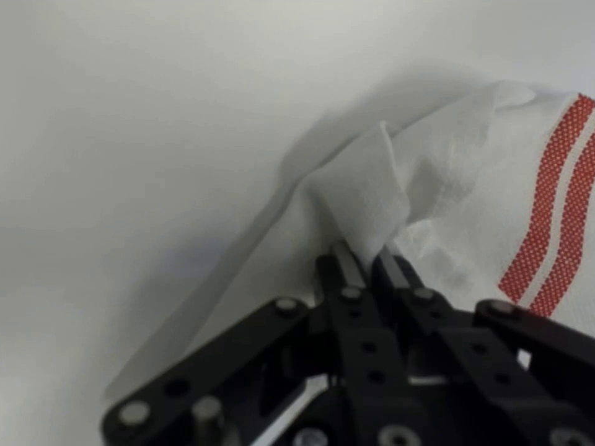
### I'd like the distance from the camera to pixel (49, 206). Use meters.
0.163 meters.

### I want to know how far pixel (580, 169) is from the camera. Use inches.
7.1 inches.

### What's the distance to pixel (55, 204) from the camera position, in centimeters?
16.3 centimeters.

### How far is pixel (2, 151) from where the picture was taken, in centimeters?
15.7 centimeters.

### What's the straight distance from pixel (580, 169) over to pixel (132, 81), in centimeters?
17.2 centimeters.

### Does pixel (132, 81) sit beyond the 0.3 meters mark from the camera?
No.

